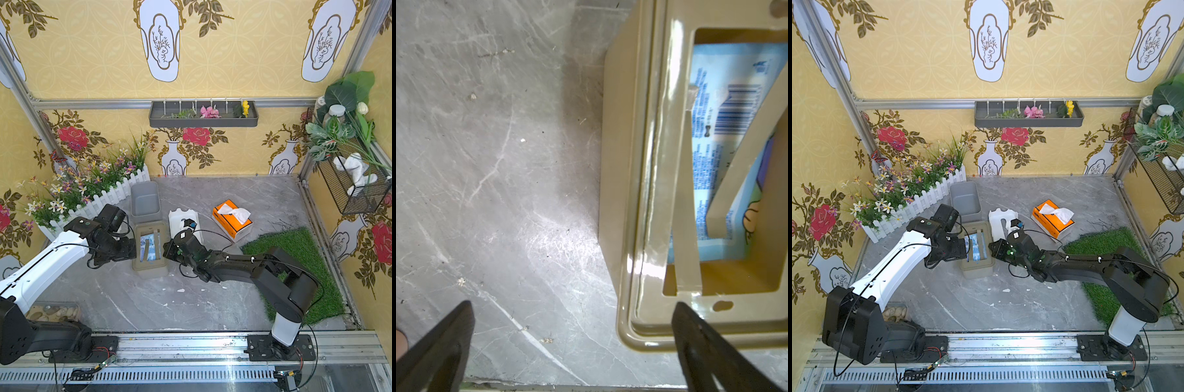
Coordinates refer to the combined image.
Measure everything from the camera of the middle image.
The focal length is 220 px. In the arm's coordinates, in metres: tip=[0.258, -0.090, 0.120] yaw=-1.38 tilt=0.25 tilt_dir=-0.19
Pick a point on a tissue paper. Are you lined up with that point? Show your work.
Tissue paper: at (730, 118)
Spot straight below the gripper: (558, 216)
Gap right in the picture ≈ 0.099 m
Gap up in the picture ≈ 0.080 m
Picture right, in the arm's axes = (cos(yaw), sin(yaw)) = (cos(-1.38), sin(-1.38)) = (0.190, -0.982)
Picture up, in the arm's axes = (-sin(yaw), cos(yaw)) = (0.982, 0.190)
Move = gap right × picture right + gap up × picture up = 0.099 × (0.190, -0.982) + 0.080 × (0.982, 0.190) = (0.097, -0.082) m
New position = tip + move = (0.258, -0.090) + (0.097, -0.082) = (0.355, -0.172) m
Distance to move = √(0.097² + (-0.082)²) = 0.127 m
Lined up (within 0.02 m)? 0.127 ≥ 0.02, so no
